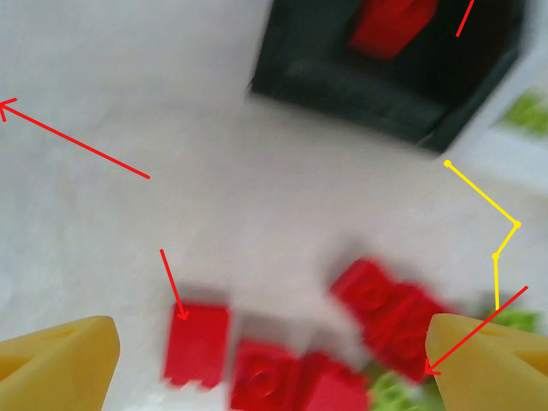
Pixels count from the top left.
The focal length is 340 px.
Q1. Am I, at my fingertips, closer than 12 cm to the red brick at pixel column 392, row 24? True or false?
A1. false

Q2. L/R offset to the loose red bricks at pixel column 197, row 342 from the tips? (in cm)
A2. 3.8 cm to the left

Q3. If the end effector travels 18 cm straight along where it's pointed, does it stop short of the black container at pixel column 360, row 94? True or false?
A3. false

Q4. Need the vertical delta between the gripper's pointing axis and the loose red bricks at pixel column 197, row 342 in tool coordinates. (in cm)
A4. 6.7 cm down

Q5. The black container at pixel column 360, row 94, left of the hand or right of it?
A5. right

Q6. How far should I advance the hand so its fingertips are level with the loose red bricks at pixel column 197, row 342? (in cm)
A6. roughly 5.7 cm

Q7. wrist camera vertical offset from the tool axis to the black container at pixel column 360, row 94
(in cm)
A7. 4.7 cm up

